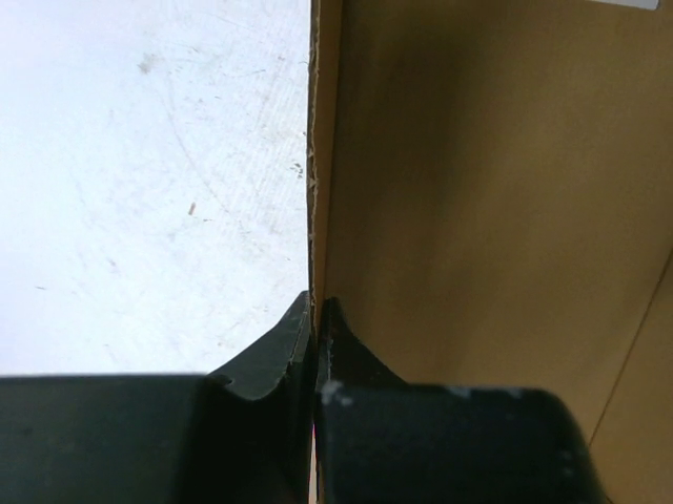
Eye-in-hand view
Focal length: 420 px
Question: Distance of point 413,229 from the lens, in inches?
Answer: 7.0

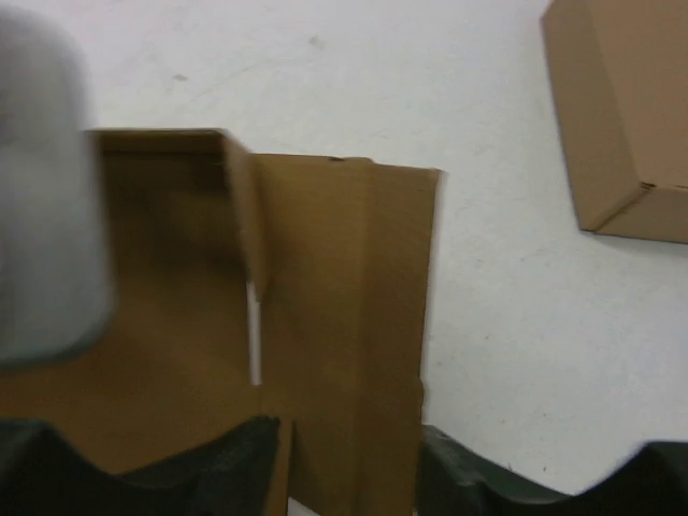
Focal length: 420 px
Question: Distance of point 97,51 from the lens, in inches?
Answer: 14.8

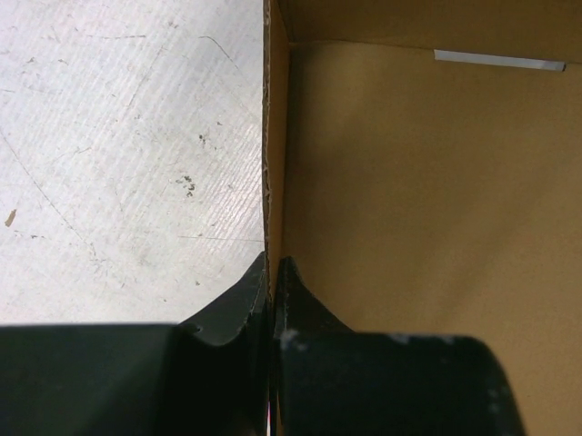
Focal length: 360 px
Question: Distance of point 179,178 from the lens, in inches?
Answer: 7.6

